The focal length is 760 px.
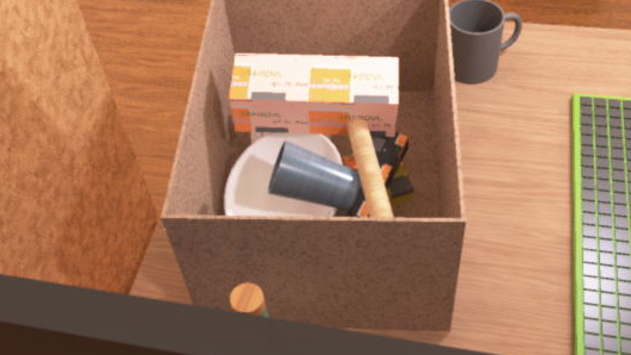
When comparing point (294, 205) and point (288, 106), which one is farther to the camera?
point (294, 205)

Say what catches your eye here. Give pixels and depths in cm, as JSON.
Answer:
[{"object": "box", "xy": [313, 93], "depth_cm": 91.1}, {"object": "mug", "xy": [482, 47], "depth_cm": 110.2}, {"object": "keyboard", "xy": [630, 243], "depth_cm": 95.0}, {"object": "cup", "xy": [312, 178], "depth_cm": 86.1}]

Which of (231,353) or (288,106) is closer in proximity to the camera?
(231,353)

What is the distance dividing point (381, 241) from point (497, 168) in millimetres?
347

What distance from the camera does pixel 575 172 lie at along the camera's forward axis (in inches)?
40.33

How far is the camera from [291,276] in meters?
0.834

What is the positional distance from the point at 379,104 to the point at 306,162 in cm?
11.7

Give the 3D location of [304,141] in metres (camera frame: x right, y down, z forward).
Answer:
(-0.015, -0.047, 0.993)

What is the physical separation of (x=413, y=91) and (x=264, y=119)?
30.2cm

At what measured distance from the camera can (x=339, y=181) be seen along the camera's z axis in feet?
2.854

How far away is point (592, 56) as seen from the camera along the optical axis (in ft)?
3.870

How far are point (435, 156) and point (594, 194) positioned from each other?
21.2cm

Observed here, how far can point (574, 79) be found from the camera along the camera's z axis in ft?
3.779

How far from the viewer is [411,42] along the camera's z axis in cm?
107.9

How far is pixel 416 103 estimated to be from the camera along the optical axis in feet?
3.736

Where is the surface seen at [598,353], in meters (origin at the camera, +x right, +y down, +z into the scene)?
(0.312, 0.194, 0.860)

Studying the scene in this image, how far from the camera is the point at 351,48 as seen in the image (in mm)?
1094
